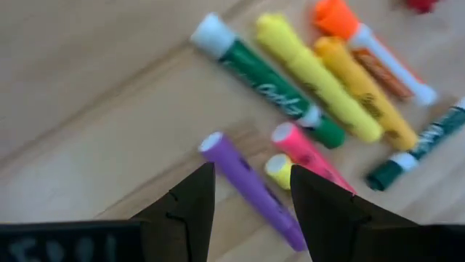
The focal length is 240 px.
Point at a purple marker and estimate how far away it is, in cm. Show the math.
Pixel: (251, 191)
Opposite edges: (247, 201), (265, 184)
Size in pixels = sqrt((265 - 247)**2 + (201 - 184)**2) = 25 px
Physical size ~ 1.7 cm
Distance from the camera = focal length * physical size / size in pixels = 240 * 1.7 / 25 = 16.3 cm
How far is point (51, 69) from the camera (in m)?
0.118
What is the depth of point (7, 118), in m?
0.119
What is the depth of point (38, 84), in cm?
11.8
